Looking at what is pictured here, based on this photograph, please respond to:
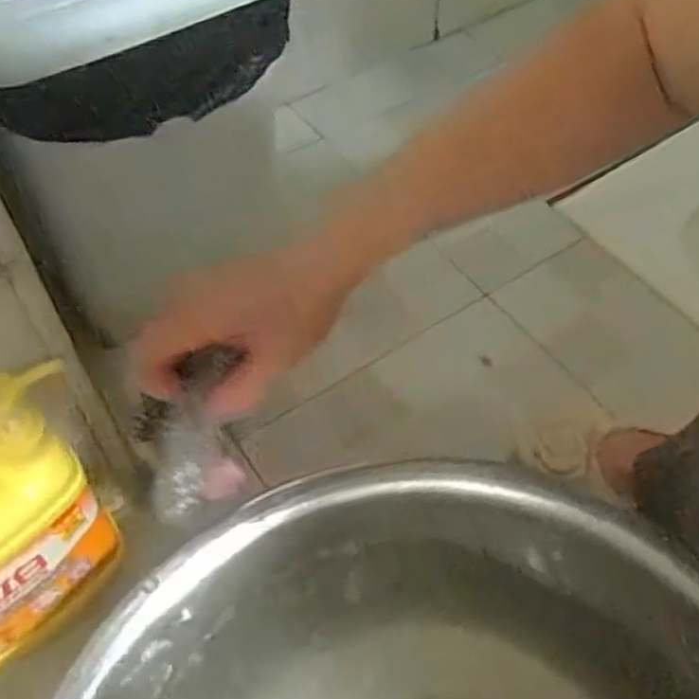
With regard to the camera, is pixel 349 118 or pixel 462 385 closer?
pixel 462 385

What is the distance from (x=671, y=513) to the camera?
508 mm

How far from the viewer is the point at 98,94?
51.0cm

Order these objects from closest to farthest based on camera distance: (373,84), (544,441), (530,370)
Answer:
(544,441)
(530,370)
(373,84)

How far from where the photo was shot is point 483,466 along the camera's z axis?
513mm

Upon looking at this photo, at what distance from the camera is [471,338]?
2.487 ft

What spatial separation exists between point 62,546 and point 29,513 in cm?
5.0

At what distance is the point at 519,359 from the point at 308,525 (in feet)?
1.074

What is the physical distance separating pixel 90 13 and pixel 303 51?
46.5 cm

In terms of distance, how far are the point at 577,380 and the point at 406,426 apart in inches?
6.94

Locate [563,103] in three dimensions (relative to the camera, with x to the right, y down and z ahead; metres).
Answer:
(0.247, -0.284, 0.861)

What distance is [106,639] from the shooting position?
44.8cm

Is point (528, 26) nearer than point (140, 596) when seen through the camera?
No

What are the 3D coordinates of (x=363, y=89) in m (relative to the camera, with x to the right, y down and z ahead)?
(0.019, -0.353, 1.008)

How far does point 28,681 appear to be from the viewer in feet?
1.896

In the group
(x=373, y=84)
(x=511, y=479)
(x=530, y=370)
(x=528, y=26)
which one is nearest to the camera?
(x=511, y=479)

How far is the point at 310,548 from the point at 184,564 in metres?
0.091

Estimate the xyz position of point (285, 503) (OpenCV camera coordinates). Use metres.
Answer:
(-0.041, 0.100, 0.498)

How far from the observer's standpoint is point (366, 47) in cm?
97.3

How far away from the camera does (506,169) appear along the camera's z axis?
857 mm

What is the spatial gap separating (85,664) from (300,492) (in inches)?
6.25

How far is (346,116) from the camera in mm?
1017
